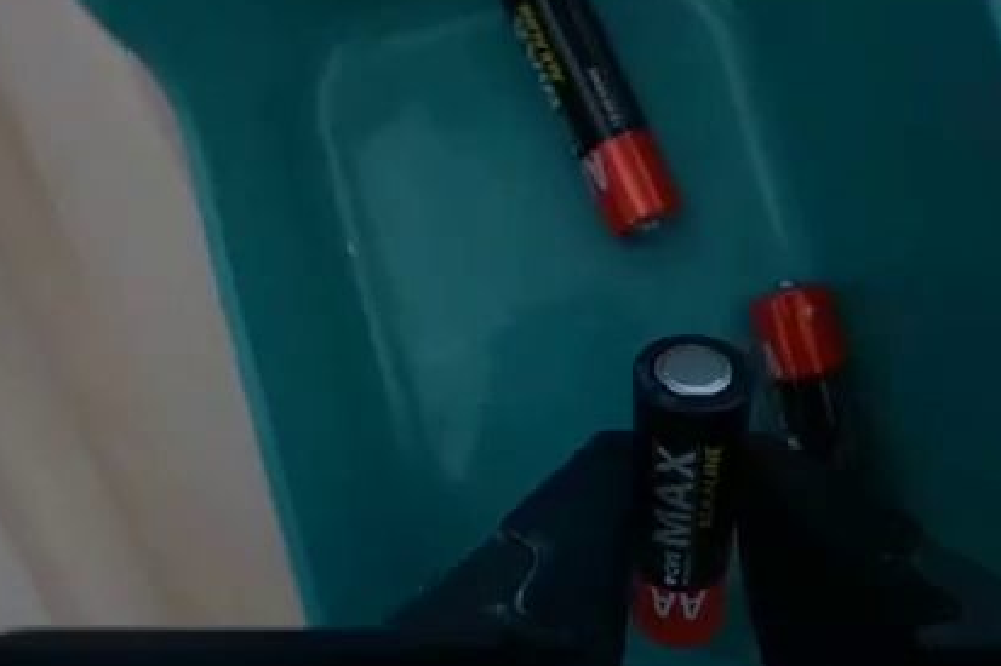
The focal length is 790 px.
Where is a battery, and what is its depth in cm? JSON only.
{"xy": [553, 18], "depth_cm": 13.6}
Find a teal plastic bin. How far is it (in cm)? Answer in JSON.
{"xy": [444, 311], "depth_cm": 14.4}
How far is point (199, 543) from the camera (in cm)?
14.5
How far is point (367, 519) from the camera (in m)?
0.126
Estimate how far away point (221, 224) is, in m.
0.107
